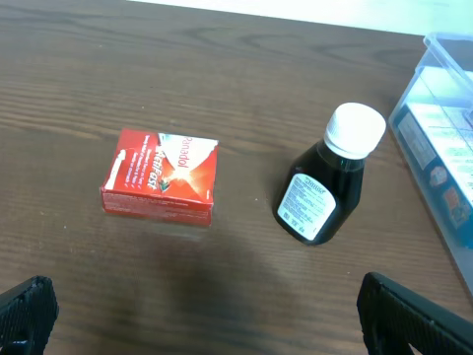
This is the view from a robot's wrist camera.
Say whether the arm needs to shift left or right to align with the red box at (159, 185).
The answer is left.
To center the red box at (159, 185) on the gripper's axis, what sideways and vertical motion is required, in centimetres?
The gripper should go 3.0 cm to the left and 4.0 cm down.
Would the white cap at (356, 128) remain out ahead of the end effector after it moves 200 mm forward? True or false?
false
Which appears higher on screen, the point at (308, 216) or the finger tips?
In the photo, the point at (308, 216) appears higher than the finger tips.
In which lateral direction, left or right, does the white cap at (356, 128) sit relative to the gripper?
The answer is right.
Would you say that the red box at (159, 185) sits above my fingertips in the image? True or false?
True.
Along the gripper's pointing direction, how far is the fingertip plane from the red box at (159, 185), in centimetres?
14.5 cm.
